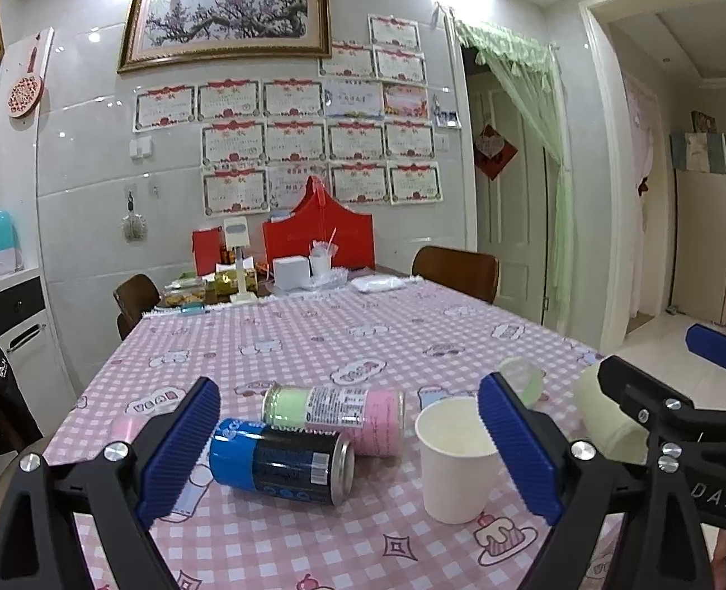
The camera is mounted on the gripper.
Of the white paper cup at x=457, y=458 and the green-pink can at x=336, y=411, the one in front from the camera's view is the white paper cup.
Of the point at x=521, y=434 and the blue-black can at x=281, y=461, the one in front from the camera's view is the point at x=521, y=434.
Of the point at x=397, y=286 and the point at x=520, y=107, the one in front from the camera's view is the point at x=397, y=286.
Of the point at x=541, y=176 and the point at x=319, y=158, the one in front from the camera's view is the point at x=319, y=158.
Of the point at x=295, y=124 and the point at x=520, y=251, the one in front from the camera's view is the point at x=295, y=124.
As the crow flies, the white paper cup at x=457, y=458 to the point at x=397, y=286 is 79 centimeters.
The vector from the blue-black can at x=281, y=461 to the green-pink can at x=336, y=411 has a length of 8 centimeters.
